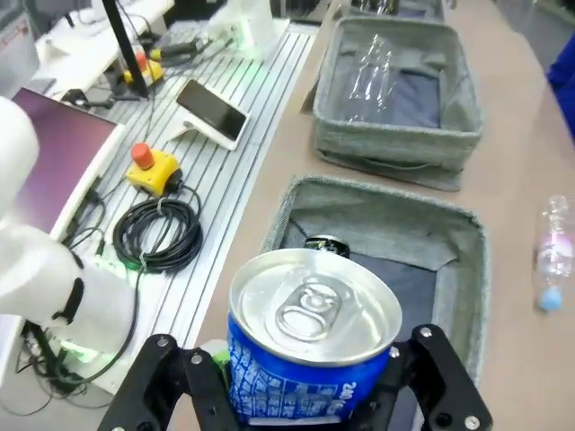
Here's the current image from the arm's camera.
The table near <511, 171> closer than the Can basket near <468, 269>? Write 1 for yes and 0 for no.
0

Say which is nearer to the lens: the point at <52, 112> or the point at <73, 347>.
The point at <73, 347> is nearer.

From where this photo was taken, how far away is the point at <69, 380>?
That's 41.1 cm.

Could you estimate how far the point at <92, 176> is from the camera?
About 56.1 cm from the camera.

